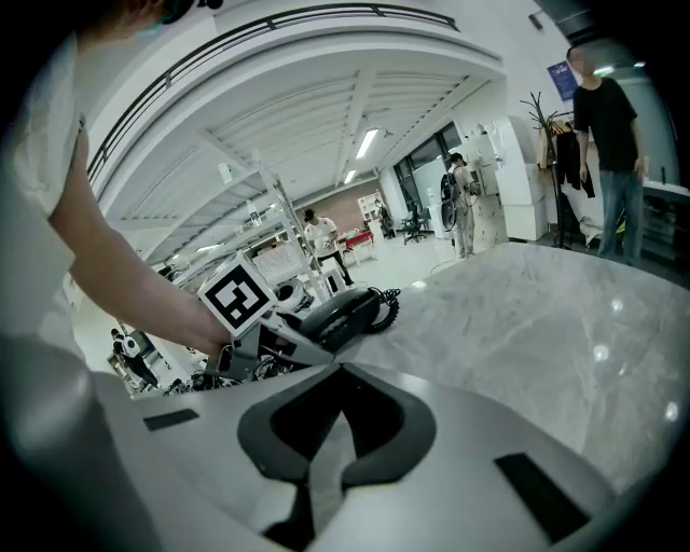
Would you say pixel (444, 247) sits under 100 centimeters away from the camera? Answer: No.
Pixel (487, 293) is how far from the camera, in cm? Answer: 23.8
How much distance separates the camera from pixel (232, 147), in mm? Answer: 1567
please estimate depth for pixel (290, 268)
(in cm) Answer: 127.3
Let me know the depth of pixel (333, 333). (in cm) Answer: 22.7
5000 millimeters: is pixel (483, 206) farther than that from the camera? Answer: No.
